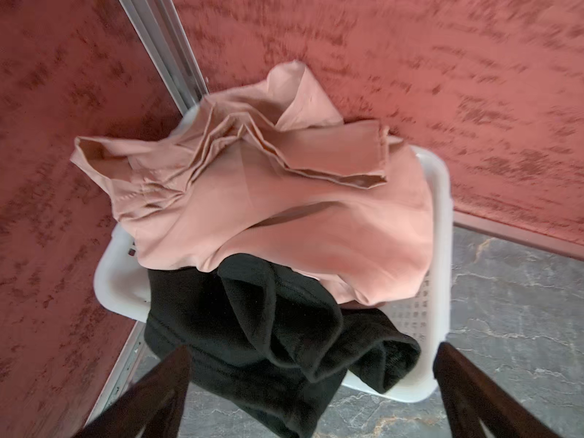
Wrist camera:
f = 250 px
Does the point at (462, 193) appear closer to the camera than the point at (323, 379) in this picture?
A. Yes B. No
B. No
distance camera the point at (439, 135)
A. 62.5 centimeters B. 28.5 centimeters
B. 28.5 centimeters
From the viewpoint of this shot, is the point at (510, 115) under 9.7 centimeters away?
A. No B. Yes
A. No
Which sits further from the lens, the point at (382, 139) or the point at (162, 154)?
A. the point at (382, 139) B. the point at (162, 154)
B. the point at (162, 154)
